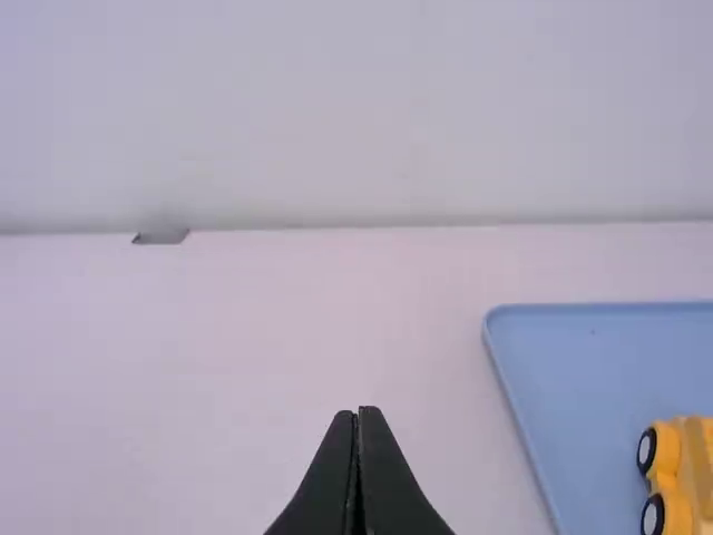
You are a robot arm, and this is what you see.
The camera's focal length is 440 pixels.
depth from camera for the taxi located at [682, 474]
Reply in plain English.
Seen from the camera, the taxi located at [682, 474] lies at a depth of 24.8 cm.
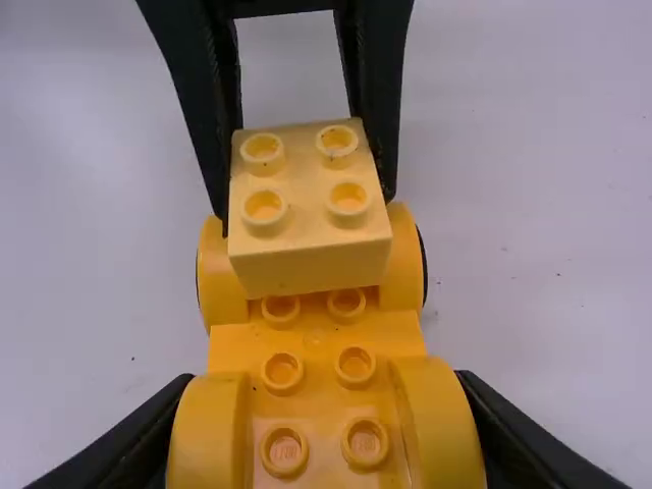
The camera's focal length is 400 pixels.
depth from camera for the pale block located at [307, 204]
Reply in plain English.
Seen from the camera, the pale block located at [307, 204] lies at a depth of 8.5 cm.
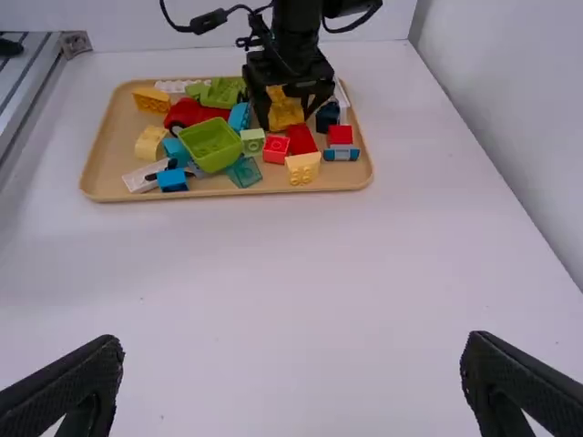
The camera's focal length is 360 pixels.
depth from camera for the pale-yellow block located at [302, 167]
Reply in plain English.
Seen from the camera, the pale-yellow block located at [302, 167] lies at a depth of 45.0 cm.
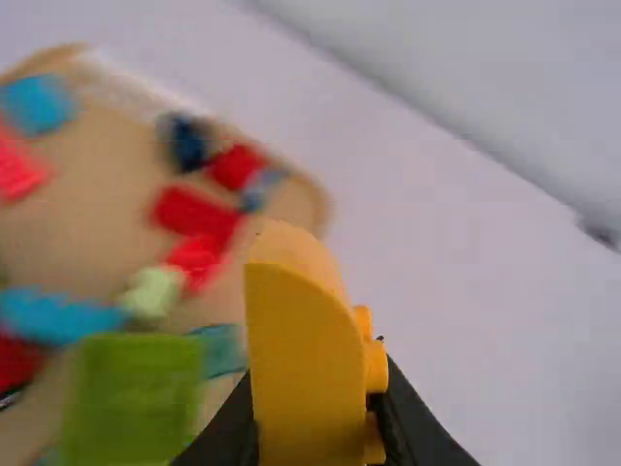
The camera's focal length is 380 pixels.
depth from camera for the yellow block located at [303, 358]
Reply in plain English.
Seen from the camera, the yellow block located at [303, 358] lies at a depth of 6.7 cm.
